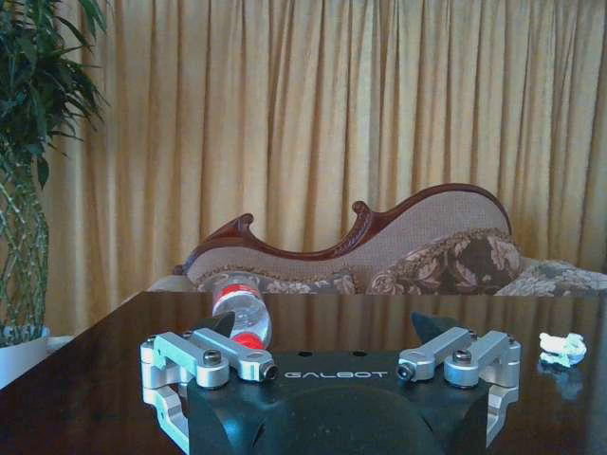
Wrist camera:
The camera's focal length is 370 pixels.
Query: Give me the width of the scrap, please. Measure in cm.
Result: Approximately 3.3 cm
